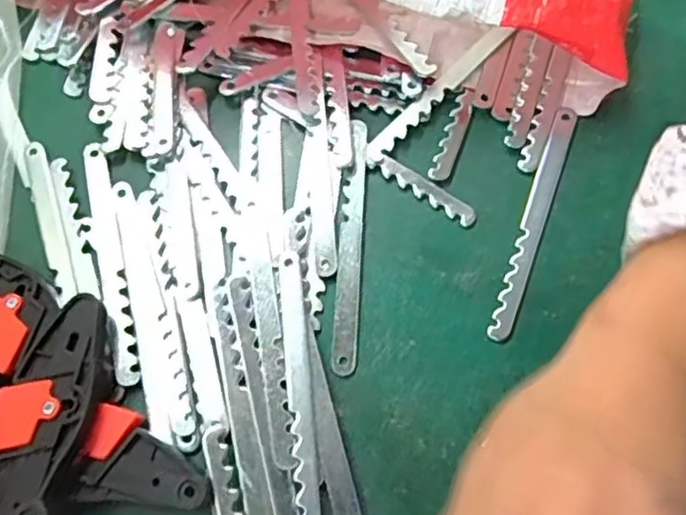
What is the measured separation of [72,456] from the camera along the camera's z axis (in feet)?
1.100

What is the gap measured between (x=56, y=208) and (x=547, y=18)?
0.297m

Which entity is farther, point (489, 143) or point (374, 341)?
point (489, 143)

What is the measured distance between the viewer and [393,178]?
15.58 inches

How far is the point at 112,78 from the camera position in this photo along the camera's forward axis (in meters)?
0.414

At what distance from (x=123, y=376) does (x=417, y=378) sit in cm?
15.4

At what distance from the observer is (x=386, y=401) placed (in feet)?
1.156

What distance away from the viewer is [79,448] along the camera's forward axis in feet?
1.107

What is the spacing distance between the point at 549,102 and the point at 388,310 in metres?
0.163

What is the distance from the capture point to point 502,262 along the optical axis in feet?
1.235

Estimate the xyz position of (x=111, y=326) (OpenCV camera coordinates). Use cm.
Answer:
(-12.5, 3.7, 36.9)

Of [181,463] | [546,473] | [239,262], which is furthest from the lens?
[239,262]

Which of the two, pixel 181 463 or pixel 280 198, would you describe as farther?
pixel 280 198

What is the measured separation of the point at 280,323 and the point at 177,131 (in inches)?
5.37

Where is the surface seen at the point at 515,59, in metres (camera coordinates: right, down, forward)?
(0.107, -0.123, 0.417)

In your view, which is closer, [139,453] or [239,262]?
[139,453]

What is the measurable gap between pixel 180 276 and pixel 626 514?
25.3 cm

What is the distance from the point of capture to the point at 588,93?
409 millimetres

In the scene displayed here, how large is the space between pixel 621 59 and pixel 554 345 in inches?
6.37

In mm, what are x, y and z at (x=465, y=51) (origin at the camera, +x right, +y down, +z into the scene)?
(76, -128, 417)

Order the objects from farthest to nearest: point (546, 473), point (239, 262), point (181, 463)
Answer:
point (239, 262) > point (181, 463) > point (546, 473)

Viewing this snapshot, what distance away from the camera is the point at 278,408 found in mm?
346

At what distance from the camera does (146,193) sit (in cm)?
39.5
